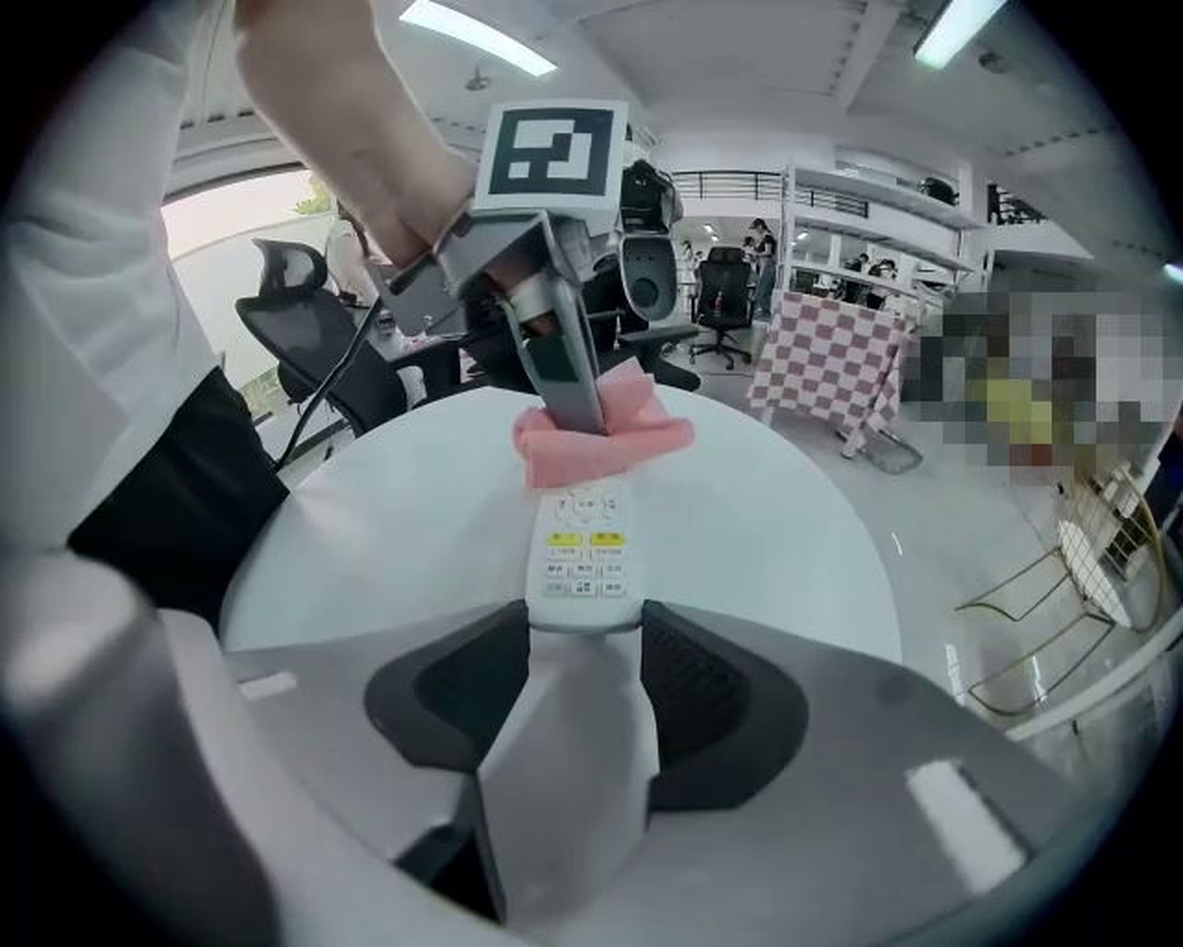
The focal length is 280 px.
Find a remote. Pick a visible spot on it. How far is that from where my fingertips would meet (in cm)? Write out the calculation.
Where the fingertips would meet: at (571, 599), depth ≈ 10.7 cm
Remote: at (583, 548), depth ≈ 11.5 cm
Forward = object depth - fingertip depth = 11.5 - 10.7 = 0.8 cm
Right of the fingertips ≈ 0.4 cm
Down from the fingertips ≈ -1.9 cm
Straight-line distance = √(forward² + right² + down²) = √(0.8² + 0.4² + (-1.9)²) = 2.1 cm
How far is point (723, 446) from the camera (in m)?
0.237
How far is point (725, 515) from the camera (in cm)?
18.0
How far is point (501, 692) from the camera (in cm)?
7.8
